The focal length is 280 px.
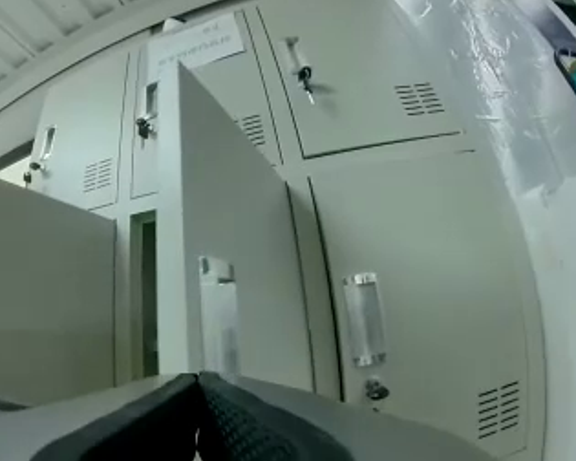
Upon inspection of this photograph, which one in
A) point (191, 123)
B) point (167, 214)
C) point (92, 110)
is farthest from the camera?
point (92, 110)

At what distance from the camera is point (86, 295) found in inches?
12.65

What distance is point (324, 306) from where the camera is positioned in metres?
0.357

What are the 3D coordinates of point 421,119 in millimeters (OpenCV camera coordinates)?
(213, -167, 421)

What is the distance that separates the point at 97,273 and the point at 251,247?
11.54 inches

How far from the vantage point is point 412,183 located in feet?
1.281

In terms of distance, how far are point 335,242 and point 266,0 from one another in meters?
0.564

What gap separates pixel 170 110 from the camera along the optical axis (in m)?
0.157

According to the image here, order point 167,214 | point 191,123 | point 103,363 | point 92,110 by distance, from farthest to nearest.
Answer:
point 92,110 → point 103,363 → point 191,123 → point 167,214

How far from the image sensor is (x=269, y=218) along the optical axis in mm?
285

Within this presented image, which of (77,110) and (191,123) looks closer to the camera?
(191,123)

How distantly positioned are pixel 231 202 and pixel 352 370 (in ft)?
0.836

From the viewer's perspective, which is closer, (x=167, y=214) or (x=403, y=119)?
(x=167, y=214)

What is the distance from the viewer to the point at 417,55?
0.458 meters

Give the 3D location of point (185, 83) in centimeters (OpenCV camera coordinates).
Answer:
(-6.7, -10.6, 17.3)

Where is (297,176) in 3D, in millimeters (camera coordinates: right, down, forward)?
(15, -78, 407)

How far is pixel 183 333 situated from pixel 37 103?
7.019 ft

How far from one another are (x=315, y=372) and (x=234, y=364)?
21.3 centimetres

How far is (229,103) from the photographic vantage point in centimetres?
45.6

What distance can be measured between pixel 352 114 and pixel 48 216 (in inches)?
18.77

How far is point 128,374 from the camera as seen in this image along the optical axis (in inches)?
13.11

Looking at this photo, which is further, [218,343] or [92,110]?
[92,110]

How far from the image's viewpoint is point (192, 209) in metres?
0.147
